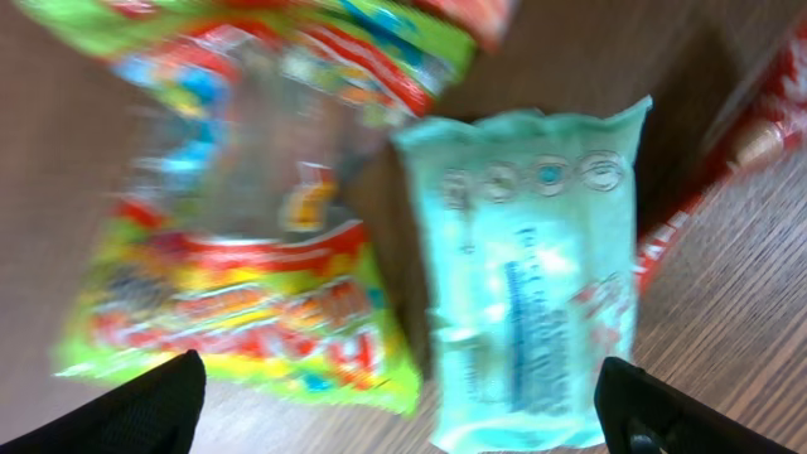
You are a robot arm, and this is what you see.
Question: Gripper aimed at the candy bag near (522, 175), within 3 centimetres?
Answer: Nope

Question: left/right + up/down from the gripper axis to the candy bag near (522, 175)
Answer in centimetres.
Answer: 4.2 right; 2.8 up

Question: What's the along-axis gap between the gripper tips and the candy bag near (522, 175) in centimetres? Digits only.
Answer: 6.4

